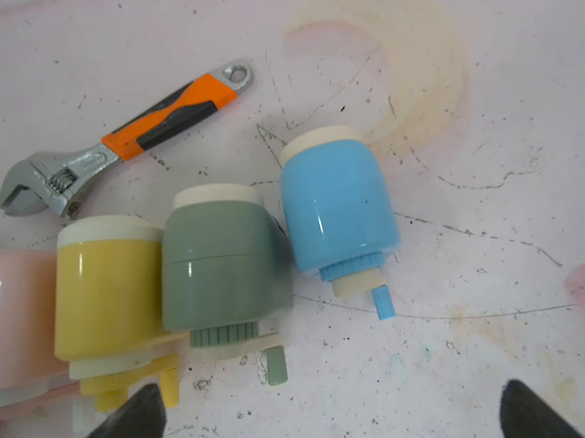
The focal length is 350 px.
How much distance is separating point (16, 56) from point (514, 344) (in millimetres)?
441

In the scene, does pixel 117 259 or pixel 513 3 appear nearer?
pixel 117 259

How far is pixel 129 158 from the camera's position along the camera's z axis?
281mm

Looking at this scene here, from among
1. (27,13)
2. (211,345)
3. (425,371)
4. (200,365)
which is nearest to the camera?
(211,345)

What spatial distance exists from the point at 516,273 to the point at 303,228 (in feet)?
0.518

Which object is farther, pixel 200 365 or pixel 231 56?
pixel 231 56

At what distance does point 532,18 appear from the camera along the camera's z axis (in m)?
0.258

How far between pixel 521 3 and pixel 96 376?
0.370 meters

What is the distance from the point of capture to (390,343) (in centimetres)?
23.2

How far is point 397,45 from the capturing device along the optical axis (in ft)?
0.892

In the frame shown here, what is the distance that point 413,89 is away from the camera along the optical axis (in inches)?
10.35

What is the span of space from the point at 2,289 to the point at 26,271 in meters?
0.011

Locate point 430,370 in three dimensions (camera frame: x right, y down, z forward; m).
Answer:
(0.090, 0.091, 0.225)

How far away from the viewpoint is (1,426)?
0.863 feet

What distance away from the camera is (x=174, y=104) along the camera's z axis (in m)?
0.275

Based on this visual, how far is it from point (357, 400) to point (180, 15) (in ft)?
1.030

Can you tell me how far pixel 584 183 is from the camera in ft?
0.751

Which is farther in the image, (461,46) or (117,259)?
(461,46)

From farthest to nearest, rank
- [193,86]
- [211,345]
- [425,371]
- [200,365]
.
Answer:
[193,86], [200,365], [425,371], [211,345]

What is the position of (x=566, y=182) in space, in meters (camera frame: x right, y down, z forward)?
(0.196, -0.024, 0.231)

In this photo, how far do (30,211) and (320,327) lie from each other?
8.95 inches

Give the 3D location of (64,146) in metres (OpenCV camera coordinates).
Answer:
(-0.176, -0.054, 0.300)

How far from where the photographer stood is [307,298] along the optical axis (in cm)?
24.6
